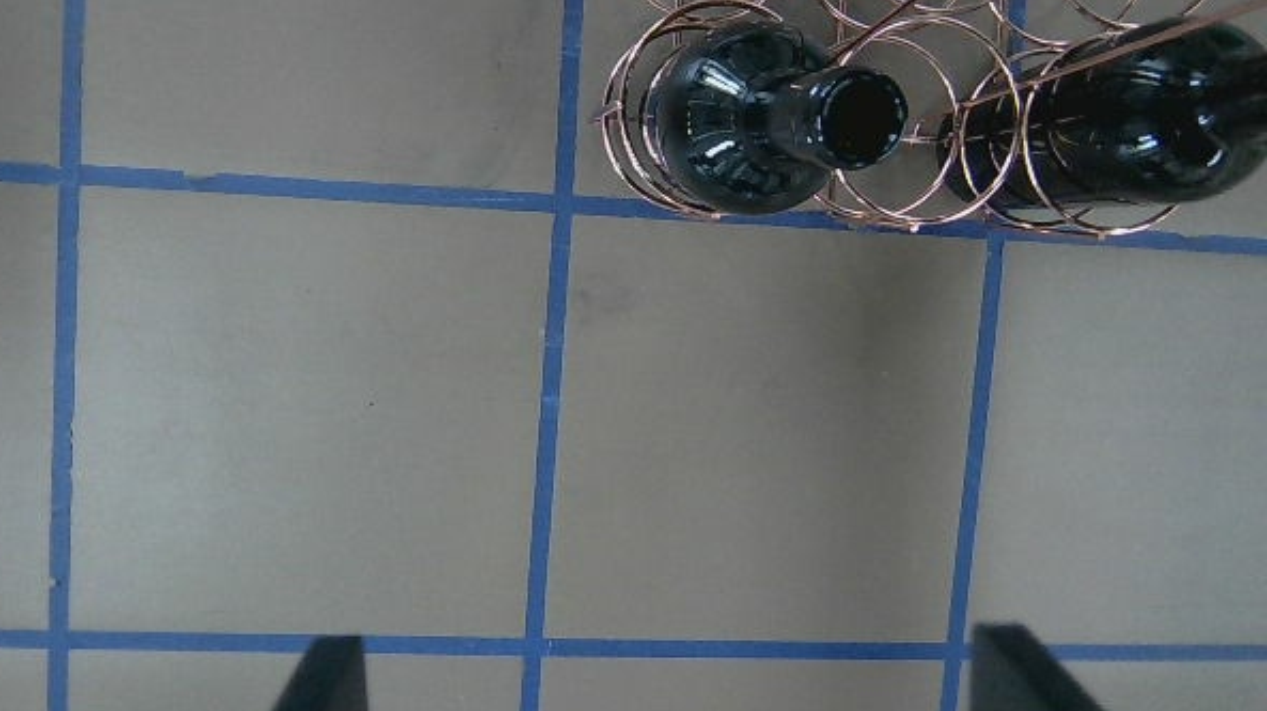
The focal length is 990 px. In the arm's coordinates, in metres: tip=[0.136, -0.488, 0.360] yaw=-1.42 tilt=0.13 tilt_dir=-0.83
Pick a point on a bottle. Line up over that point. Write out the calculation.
Bottle: at (753, 116)
Spot straight below the gripper: (542, 379)
Offset right in the image ≈ 0.062 m
Offset up in the image ≈ 0.109 m
Image right, in the arm's axes = (cos(yaw), sin(yaw)) = (cos(-1.42), sin(-1.42)) = (0.150, -0.989)
Image up, in the arm's axes = (-sin(yaw), cos(yaw)) = (0.989, 0.150)
Move = offset right · image right + offset up · image up = 0.062 · (0.150, -0.989) + 0.109 · (0.989, 0.150) = (0.117, -0.045) m
Goal = tip + move = (0.136, -0.488) + (0.117, -0.045) = (0.253, -0.533) m
Length of the move = √(0.117² + (-0.045)²) = 0.125 m
Lined up to begin with (within 0.02 m)? 0.125 ≥ 0.02, so no
